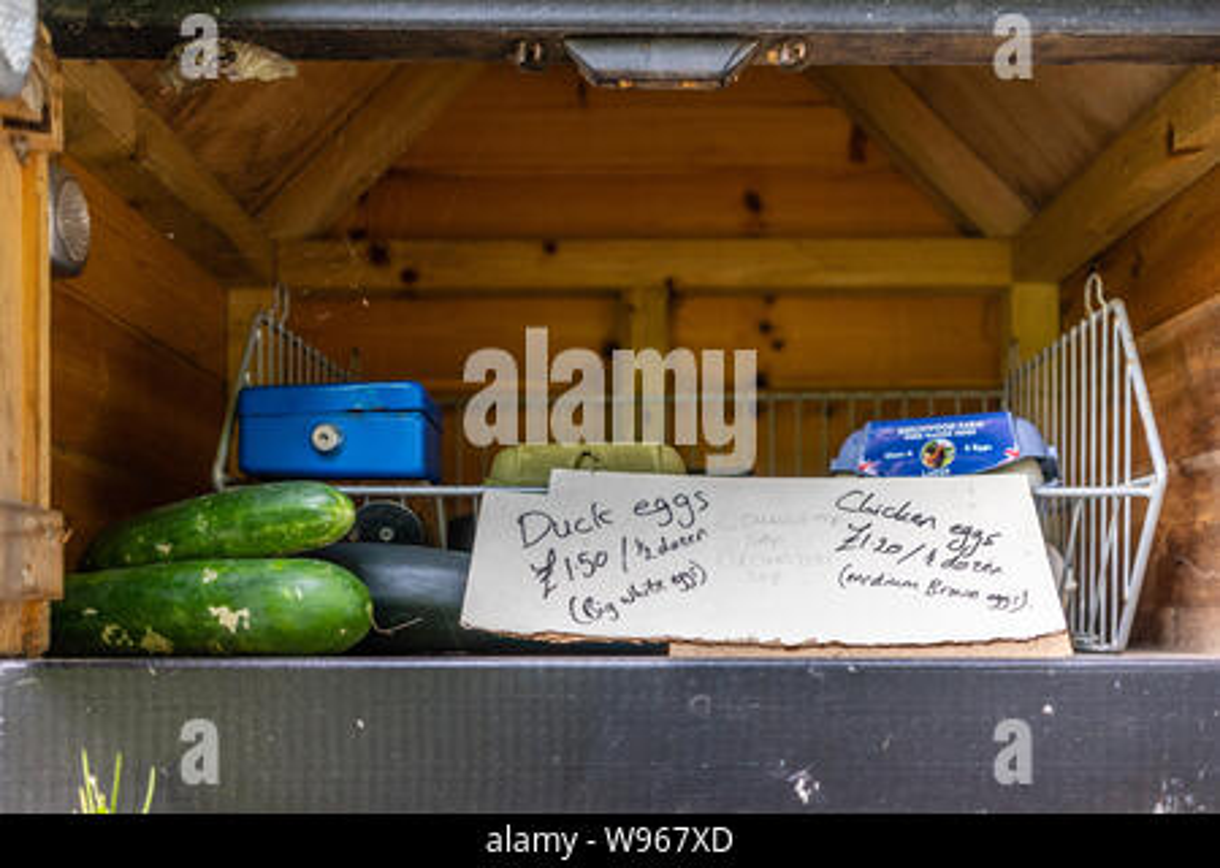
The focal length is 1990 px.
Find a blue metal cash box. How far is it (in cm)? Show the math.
Pixel: (340, 432)
Endpoints: (242, 429), (440, 432)
Span in pixels = √((440 - 242)² + (432 - 429)²) = 198 px
Real span ≈ 15.5 cm
Distance = focal length · real span / span in pixels = 1990 · 15.5 / 198 = 155.8 cm
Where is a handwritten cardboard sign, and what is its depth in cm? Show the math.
Pixel: (765, 560)
Endpoints: (478, 560), (1047, 565)
Span in pixels = √((1047 - 478)² + (565 - 560)²) = 569 px
Real span ≈ 37.4 cm
Distance = focal length · real span / span in pixels = 1990 · 37.4 / 569 = 130.8 cm
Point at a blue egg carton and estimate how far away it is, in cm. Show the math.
Pixel: (944, 446)
Endpoints: (839, 451), (1050, 446)
Span in pixels = √((1050 - 839)² + (451 - 446)²) = 211 px
Real span ≈ 15.4 cm
Distance = focal length · real span / span in pixels = 1990 · 15.4 / 211 = 145.2 cm
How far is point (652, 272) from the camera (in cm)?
196.6
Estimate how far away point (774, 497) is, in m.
1.331
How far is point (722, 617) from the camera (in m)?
1.280
